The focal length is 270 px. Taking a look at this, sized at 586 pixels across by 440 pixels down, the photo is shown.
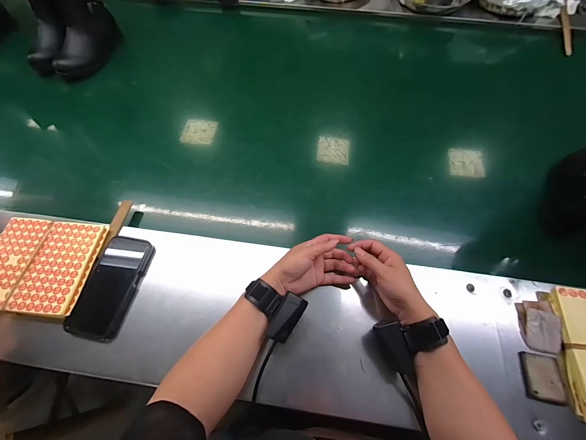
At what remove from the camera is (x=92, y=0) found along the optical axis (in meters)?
0.734

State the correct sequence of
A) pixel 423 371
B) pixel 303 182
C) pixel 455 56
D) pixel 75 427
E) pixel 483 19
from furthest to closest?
pixel 455 56 > pixel 483 19 > pixel 75 427 > pixel 303 182 > pixel 423 371

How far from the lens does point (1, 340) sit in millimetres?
564

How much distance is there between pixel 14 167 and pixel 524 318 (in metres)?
2.197

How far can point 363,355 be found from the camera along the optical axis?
0.424 meters

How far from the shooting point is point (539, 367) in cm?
40.6

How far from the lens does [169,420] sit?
311mm

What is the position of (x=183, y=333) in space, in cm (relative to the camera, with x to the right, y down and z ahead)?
(-17.5, 18.1, 43.4)

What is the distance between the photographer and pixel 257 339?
0.396 meters

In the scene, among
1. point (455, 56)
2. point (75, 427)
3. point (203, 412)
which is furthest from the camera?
point (455, 56)

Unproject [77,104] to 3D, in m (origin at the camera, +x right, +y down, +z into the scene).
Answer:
(-0.636, -0.340, 0.802)

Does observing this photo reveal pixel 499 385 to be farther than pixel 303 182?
No

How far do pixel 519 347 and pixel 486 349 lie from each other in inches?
2.02

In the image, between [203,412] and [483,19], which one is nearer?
[203,412]

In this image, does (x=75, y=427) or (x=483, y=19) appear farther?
(x=483, y=19)

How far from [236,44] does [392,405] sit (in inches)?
45.83

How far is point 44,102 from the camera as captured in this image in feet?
3.484

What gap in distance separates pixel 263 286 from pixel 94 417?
2.827 ft

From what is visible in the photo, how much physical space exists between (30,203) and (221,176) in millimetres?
1630

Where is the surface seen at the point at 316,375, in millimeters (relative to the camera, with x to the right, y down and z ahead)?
(35, 234, 408)

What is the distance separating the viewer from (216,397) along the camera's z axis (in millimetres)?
349

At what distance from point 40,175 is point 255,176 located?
164.5 centimetres

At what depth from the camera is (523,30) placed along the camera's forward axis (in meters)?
0.884
